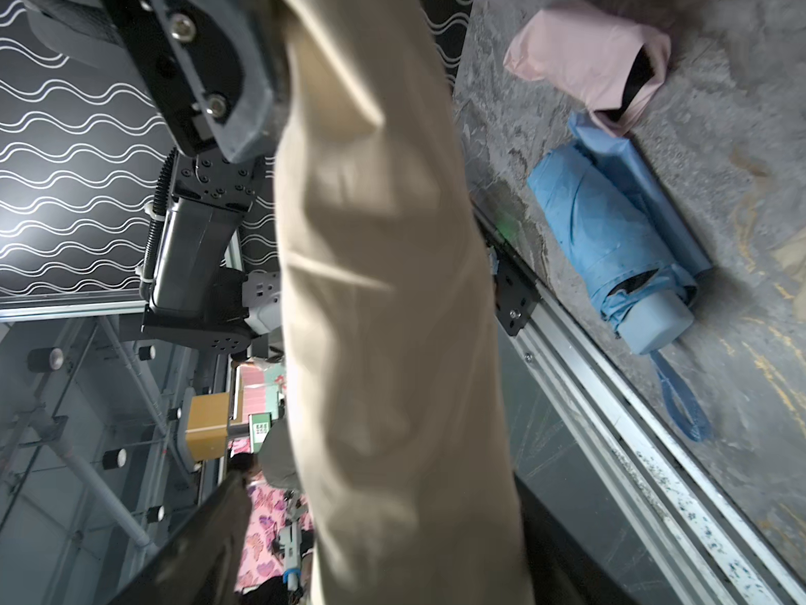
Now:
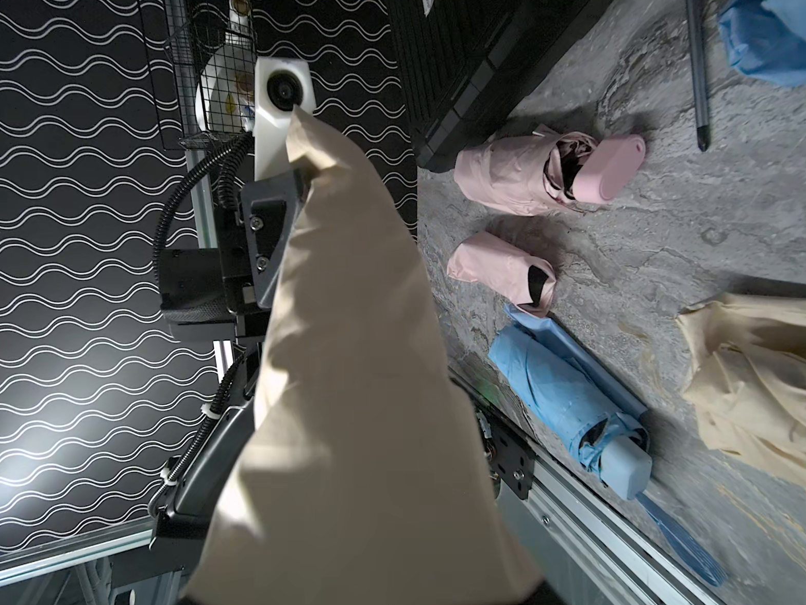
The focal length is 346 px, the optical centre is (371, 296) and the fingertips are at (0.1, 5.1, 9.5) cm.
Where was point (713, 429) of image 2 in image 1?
out of view
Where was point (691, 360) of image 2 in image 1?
out of view
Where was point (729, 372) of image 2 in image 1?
out of view
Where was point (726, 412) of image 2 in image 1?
out of view
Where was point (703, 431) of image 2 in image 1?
[803, 297]
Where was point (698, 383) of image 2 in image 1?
out of view
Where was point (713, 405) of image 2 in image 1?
out of view
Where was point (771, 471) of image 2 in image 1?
out of view
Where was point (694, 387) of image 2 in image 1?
out of view
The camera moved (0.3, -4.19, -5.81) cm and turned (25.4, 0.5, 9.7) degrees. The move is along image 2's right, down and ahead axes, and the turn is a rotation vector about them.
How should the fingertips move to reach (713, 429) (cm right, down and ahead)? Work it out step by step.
In image 1: out of view, so can't triangulate
Estimated depth ≈ 21.6 cm
Right of the camera ≈ 21.4 cm
Down from the camera ≈ 7.8 cm
Offset = (right, down, depth) − fingertips = (21.4, 7.8, 21.6) − (0.1, 5.1, 9.5) = (21.3, 2.7, 12.1) cm
Is that point where the fingertips would close? no
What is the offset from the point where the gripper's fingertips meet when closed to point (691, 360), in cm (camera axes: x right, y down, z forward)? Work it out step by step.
In image 1: out of view, so can't triangulate
Estimated depth ≈ 23.4 cm
Right of the camera ≈ 21.7 cm
Down from the camera ≈ 4.0 cm
Offset = (right, down, depth) − fingertips = (21.7, 4.0, 23.4) − (0.1, 5.1, 9.5) = (21.6, -1.1, 13.9) cm
Is that point where the fingertips would close? no
